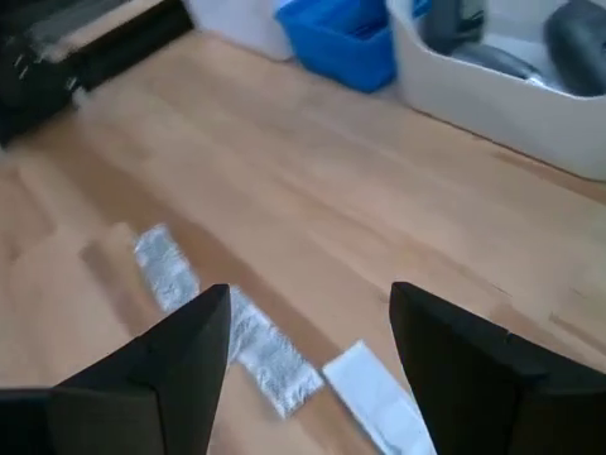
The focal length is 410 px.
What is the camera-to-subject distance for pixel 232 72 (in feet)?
1.420

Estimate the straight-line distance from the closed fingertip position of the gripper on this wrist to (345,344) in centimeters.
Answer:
13.5

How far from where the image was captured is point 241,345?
0.242m

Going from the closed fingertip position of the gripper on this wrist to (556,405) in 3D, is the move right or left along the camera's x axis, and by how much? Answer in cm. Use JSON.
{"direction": "right", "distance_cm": 2.9}

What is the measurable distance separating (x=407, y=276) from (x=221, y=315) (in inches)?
7.26

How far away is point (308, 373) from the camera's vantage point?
22.5 centimetres

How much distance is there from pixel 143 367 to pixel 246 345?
18.7 cm

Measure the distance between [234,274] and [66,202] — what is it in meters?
0.187

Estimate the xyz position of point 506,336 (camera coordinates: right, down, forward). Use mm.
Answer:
(37, 20, 76)

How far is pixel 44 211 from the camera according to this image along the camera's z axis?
1.138ft

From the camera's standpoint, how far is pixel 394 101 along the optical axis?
1.175 feet

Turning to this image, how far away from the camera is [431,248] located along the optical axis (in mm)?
265

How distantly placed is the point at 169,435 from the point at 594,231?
275 millimetres

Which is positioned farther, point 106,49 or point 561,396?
point 106,49

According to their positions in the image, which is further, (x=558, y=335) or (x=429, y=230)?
(x=429, y=230)

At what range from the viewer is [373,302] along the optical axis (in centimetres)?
24.8

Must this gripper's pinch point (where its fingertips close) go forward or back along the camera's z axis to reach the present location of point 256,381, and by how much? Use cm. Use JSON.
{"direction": "forward", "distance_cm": 11.9}

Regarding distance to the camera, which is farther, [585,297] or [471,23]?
[471,23]

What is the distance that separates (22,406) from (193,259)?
261 millimetres

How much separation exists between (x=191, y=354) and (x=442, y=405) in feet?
0.164

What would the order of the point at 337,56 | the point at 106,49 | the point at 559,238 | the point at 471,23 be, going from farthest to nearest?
the point at 106,49 → the point at 337,56 → the point at 471,23 → the point at 559,238

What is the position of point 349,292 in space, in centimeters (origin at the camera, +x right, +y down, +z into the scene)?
(2.8, 4.0, 25.4)

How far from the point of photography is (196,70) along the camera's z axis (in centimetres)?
45.0

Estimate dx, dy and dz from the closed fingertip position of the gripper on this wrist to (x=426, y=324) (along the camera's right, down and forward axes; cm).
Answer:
(2.2, 0.2, -2.2)

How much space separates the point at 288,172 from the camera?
327mm

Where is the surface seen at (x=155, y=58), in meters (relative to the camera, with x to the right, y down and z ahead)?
(-0.179, -0.205, 0.484)

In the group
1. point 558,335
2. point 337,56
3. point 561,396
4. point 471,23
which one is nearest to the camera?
point 561,396
